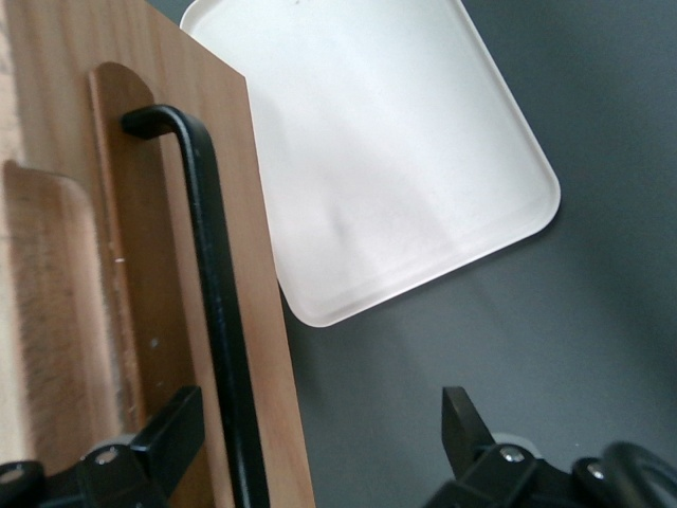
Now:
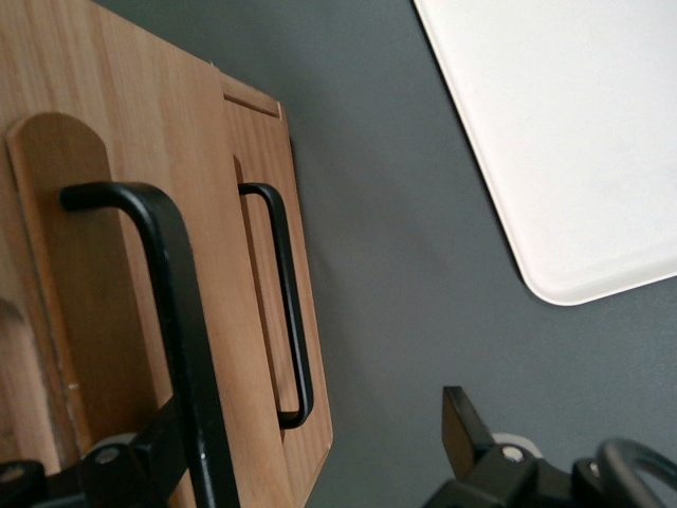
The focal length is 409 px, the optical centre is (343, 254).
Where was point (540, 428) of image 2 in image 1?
[327, 440]
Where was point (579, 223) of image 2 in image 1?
[330, 258]
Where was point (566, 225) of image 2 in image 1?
[321, 260]
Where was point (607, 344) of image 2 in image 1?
[366, 360]
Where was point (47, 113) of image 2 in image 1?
moved
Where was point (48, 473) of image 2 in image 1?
on the gripper
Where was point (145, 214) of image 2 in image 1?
moved
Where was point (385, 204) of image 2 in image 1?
hidden
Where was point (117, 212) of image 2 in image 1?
moved
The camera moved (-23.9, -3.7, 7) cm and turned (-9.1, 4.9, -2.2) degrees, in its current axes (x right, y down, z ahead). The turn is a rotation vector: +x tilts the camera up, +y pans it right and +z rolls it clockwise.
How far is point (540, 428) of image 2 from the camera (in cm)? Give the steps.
Match in image 1: (327, 440)
Lens distortion: small
With the camera's turn undone = (327, 440) rotated by (9.1, -4.9, 2.2) degrees = (288, 366)
Disparity in x = 288 - 540 = -252 px
Pixels from centre = 288 - 343 = -55 px
Depth = (focal length * move right - pixels from centre * move ahead) / disparity = (409 * (-23.9) - (-55) * 7) / (-252) = (-9775.1 - (-385)) / (-252) = -9390.1 / (-252) = 37.3 cm
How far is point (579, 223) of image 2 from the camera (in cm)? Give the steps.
Match in image 1: (330, 258)
Lens distortion: small
With the camera's turn undone = (330, 258) rotated by (9.1, -4.9, 2.2) degrees = (296, 191)
Disparity in x = 296 - 579 = -283 px
Pixels from centre = 296 - 343 = -47 px
Depth = (focal length * move right - pixels from centre * move ahead) / disparity = (409 * (-23.9) - (-47) * 7) / (-283) = (-9775.1 - (-329)) / (-283) = -9446.1 / (-283) = 33.4 cm
